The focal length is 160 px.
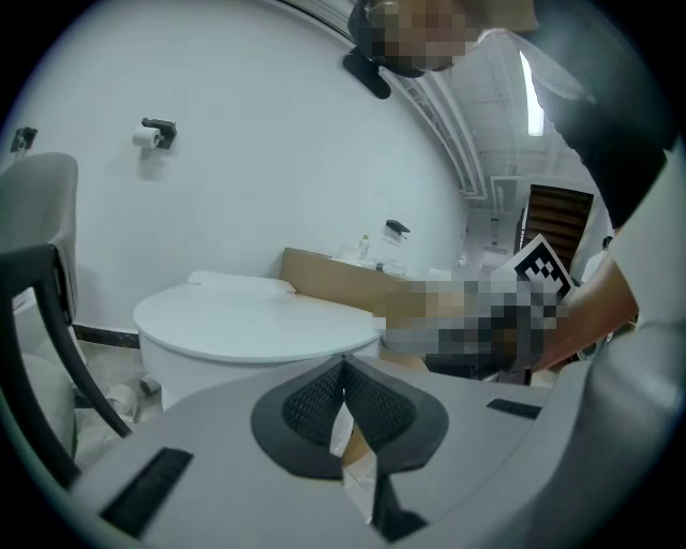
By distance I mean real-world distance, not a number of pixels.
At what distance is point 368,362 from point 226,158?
98.7 cm

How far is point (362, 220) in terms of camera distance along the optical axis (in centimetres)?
122.0

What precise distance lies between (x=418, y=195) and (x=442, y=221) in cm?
85.8

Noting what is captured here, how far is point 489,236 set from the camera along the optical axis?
3.235m

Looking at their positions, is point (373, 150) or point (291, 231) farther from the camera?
point (373, 150)

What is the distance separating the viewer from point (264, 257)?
84.2 centimetres

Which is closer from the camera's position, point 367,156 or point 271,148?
point 271,148

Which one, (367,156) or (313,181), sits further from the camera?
(367,156)

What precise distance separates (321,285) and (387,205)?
1.150m

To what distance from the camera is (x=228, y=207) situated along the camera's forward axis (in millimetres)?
673

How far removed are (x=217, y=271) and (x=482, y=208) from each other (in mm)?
4901

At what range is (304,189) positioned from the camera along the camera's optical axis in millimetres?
889

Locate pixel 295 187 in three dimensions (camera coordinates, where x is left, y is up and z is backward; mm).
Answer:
(258, 501, -852)

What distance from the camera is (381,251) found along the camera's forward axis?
1428 mm

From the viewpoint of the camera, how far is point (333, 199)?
1.025 m

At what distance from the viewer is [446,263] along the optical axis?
264.9 centimetres

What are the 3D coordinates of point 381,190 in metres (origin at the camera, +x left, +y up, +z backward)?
(-0.349, 0.711, -1.267)

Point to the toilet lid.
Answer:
(252, 318)
